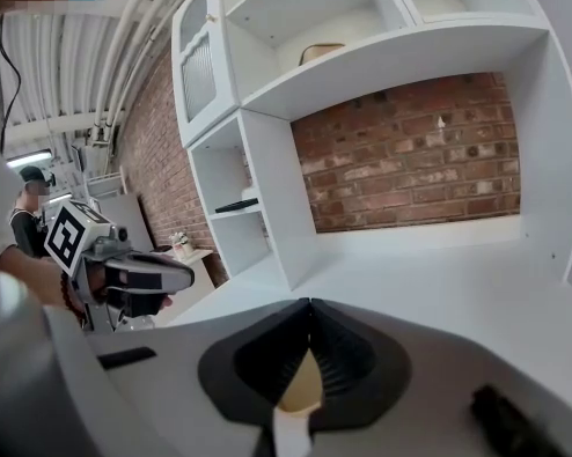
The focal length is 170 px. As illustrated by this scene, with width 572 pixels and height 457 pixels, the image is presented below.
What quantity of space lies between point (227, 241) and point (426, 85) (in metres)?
0.876

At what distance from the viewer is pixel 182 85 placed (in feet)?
1.474

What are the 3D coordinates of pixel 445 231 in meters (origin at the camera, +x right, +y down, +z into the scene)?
(0.471, 0.020, 0.397)

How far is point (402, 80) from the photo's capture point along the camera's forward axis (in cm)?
30.2

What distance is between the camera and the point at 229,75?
1.102 ft

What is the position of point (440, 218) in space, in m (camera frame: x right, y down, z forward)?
(0.522, -0.026, 0.458)

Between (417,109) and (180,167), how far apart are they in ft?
4.809

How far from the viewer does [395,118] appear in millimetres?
429

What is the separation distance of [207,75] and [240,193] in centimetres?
43.7

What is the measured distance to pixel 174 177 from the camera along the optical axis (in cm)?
129.7

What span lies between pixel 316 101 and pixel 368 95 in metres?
0.205

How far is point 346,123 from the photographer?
1.702 ft

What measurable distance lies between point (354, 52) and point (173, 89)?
1.458m

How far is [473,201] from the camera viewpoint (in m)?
0.378

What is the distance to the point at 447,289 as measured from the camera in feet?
0.931

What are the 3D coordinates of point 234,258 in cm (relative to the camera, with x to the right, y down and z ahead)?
(-20.0, 11.7, 67.3)

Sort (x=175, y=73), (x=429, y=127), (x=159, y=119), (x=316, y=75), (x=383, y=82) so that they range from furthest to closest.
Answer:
(x=159, y=119) > (x=175, y=73) > (x=429, y=127) > (x=383, y=82) > (x=316, y=75)

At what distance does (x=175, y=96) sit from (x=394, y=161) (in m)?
0.804

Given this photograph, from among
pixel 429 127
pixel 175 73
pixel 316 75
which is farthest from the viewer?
pixel 175 73

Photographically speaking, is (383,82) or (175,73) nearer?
(383,82)

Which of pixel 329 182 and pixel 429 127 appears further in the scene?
pixel 329 182

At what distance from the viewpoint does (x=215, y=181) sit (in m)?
0.621
